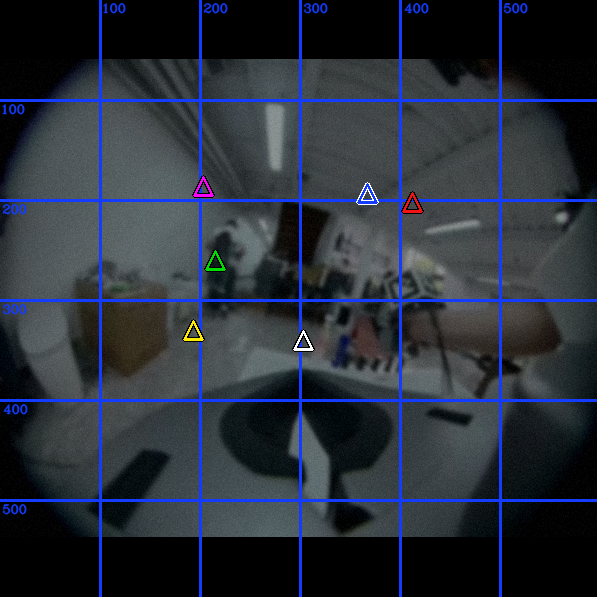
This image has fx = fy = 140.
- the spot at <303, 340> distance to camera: 2.26 metres.
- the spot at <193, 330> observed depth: 1.62 metres.
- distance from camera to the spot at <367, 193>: 2.00 metres.
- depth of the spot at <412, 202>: 1.94 metres.
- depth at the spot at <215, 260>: 1.95 metres.
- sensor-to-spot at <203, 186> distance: 1.97 metres.
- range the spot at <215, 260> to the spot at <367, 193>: 2.77 metres.
